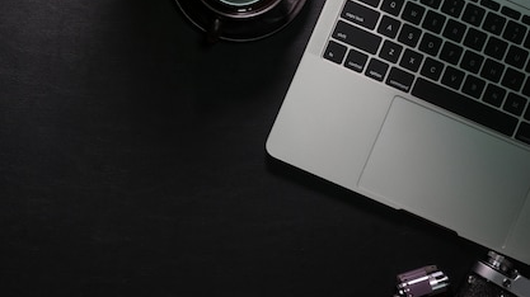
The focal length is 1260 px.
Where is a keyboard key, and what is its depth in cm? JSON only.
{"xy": [465, 107], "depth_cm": 109.8}
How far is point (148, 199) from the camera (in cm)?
112.9
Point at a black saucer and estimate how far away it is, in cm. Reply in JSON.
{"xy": [244, 12], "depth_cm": 106.8}
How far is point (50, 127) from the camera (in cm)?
113.0
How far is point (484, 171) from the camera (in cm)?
110.6
